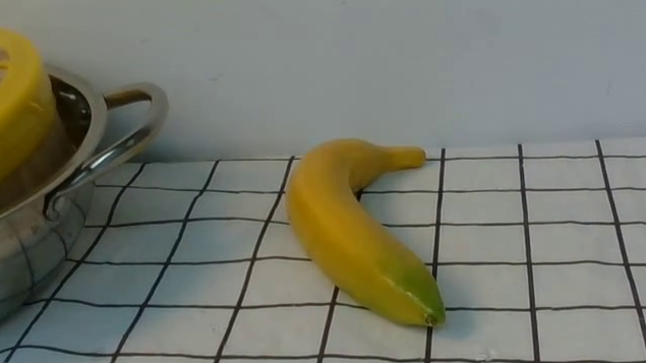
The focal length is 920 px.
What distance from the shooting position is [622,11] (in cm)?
54.5

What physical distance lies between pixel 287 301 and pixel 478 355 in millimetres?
105

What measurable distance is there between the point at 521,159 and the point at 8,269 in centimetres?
30.8

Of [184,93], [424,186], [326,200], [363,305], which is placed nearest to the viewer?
[363,305]

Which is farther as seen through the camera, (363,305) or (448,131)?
(448,131)

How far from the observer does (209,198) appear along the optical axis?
567 millimetres

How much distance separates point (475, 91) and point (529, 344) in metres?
0.22

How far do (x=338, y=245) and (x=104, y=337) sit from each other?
121 mm

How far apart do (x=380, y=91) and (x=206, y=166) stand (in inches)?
4.92

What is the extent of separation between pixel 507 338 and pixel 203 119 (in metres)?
0.27

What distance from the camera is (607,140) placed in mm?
582

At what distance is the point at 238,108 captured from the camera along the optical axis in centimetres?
59.4

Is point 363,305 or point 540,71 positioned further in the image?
point 540,71

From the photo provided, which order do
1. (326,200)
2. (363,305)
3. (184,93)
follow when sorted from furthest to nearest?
(184,93)
(326,200)
(363,305)

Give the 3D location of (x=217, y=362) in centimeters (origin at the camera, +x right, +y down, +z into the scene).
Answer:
(-4.8, 8.3, 41.9)

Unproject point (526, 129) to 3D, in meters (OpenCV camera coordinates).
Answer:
(0.130, -0.033, 0.588)

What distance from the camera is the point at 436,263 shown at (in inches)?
18.64

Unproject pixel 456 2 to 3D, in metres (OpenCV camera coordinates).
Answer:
(0.078, -0.105, 0.550)

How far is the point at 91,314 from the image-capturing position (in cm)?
46.6

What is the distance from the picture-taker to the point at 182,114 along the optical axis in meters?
0.60

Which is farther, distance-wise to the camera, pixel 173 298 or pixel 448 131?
pixel 448 131

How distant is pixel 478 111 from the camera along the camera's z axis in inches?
22.97

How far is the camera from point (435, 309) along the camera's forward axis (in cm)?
41.0
